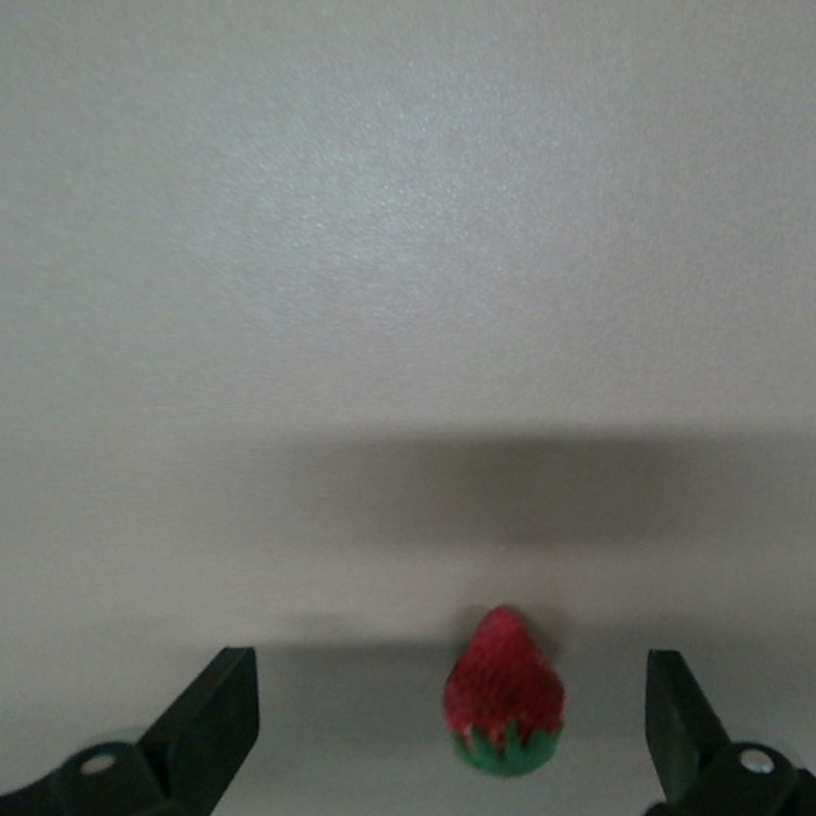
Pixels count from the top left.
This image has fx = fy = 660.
Which side would I find the green leafy cap on relative to my fingers, left or right?
Right
My camera shows the green leafy cap; should I move up or down in this frame to point straight at it?
Down
